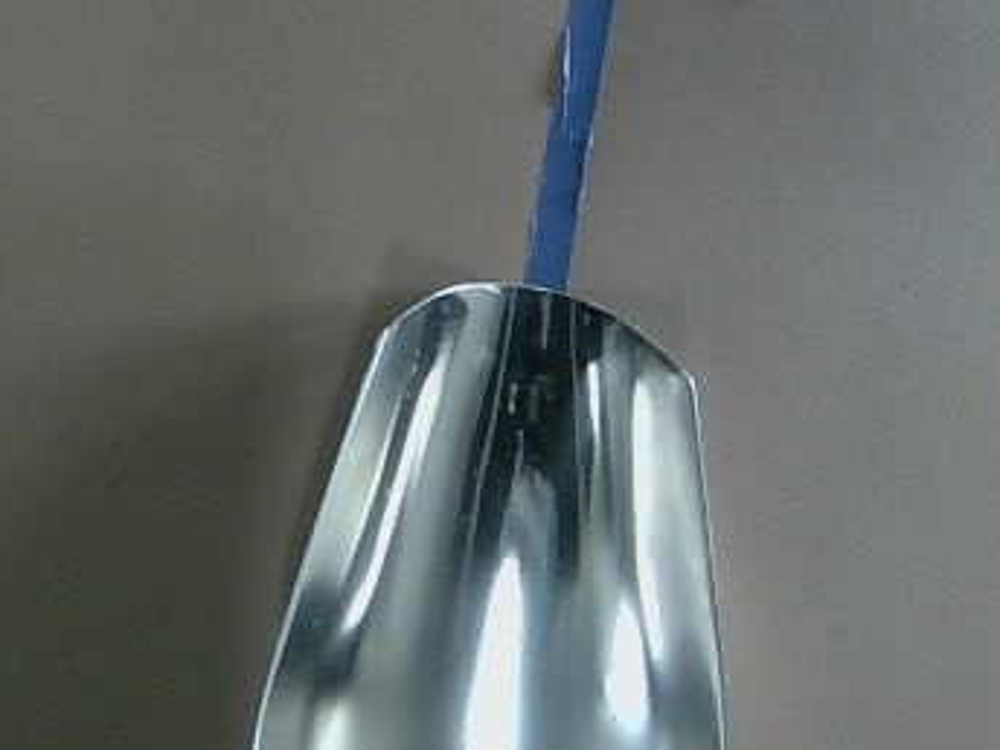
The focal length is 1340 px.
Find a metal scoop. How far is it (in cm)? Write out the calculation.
Position in the image: (489, 652)
Edge pixels: (295, 584), (713, 584)
Apparent size = 713 - 295 = 418 px
Real size ≈ 9.2 cm
Distance from the camera = focal length * real size / apparent size = 1340 * 9.2 / 418 = 29.5 cm
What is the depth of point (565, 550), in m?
0.288
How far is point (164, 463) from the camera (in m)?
0.315
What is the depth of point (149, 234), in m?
0.315
